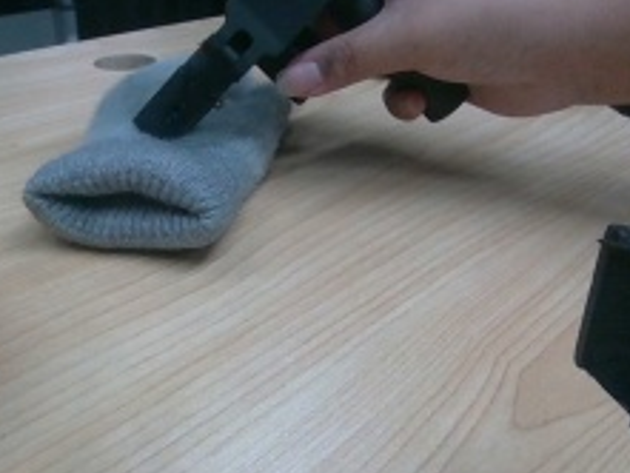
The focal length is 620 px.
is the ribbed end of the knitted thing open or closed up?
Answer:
slightly open
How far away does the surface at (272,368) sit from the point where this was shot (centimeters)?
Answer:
19.2 centimeters
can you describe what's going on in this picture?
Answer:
a grey knitted item is lying on a light wood-grain table. a hand is holding a black tool or gripper part with its end over the knitted fabric. another black piece pokes in at the right edge.
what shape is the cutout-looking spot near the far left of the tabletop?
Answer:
it looks like a flattened oval from this angle.
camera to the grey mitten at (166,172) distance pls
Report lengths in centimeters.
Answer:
22.4 centimeters
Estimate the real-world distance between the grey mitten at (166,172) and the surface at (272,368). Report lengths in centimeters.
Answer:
8.3 centimeters
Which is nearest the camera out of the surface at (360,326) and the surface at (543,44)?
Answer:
The surface at (360,326)
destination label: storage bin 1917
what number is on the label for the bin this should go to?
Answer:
bin 1917
